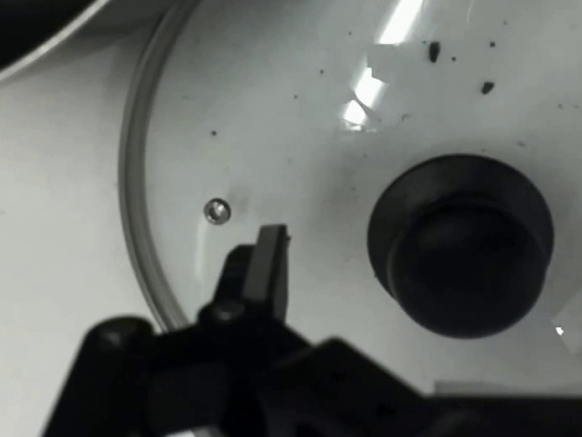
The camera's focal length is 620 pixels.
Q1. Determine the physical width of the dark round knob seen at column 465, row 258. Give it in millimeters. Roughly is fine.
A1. 46 mm

